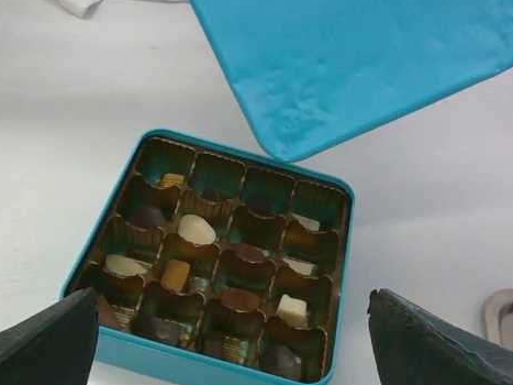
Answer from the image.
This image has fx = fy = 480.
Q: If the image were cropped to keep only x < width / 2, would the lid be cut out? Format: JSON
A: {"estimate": "yes"}
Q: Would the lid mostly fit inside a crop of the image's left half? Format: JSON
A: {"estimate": "no"}
